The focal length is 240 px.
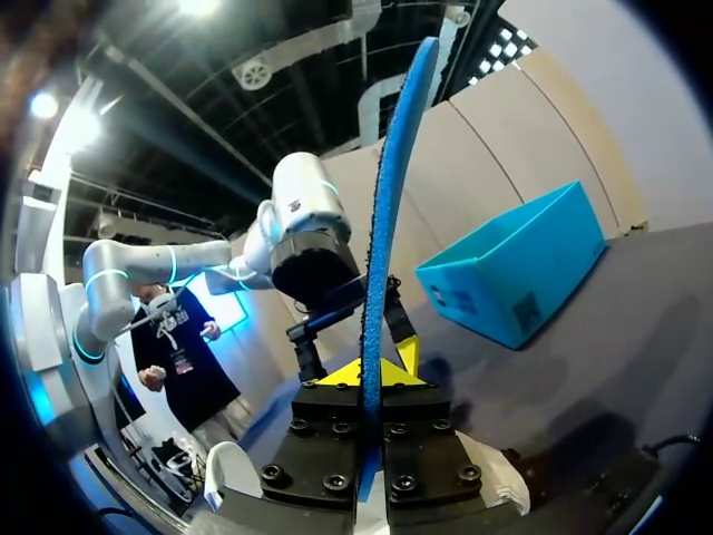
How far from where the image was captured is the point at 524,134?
1370 mm

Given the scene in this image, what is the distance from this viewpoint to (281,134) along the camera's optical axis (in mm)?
3993

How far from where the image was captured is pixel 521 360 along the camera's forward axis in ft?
0.790

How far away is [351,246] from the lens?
5.338ft

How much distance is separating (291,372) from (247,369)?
1.389ft

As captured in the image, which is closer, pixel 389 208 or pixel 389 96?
pixel 389 208

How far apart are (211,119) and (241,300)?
3335 mm

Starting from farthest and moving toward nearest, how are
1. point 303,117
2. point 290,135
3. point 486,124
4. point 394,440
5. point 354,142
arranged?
point 354,142 → point 290,135 → point 303,117 → point 486,124 → point 394,440

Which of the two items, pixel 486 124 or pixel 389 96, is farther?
pixel 389 96

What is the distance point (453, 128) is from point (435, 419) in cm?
207.9

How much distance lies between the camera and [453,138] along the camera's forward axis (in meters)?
1.613

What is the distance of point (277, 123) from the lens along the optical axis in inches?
144.05

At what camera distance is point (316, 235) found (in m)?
0.205

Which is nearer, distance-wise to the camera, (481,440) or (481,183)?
(481,440)

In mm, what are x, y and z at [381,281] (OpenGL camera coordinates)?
(3, -2, -80)

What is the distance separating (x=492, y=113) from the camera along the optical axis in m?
1.418

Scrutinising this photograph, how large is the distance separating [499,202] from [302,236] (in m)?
1.862

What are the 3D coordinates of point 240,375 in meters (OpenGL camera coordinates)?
(-1.240, -0.944, -1.800)

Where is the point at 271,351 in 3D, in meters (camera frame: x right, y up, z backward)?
(-0.903, -0.690, -1.877)

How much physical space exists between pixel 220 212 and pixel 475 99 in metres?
5.951

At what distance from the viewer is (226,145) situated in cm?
338.9

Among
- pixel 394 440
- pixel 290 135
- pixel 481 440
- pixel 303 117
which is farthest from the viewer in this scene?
pixel 290 135

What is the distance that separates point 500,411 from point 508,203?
184.8 centimetres
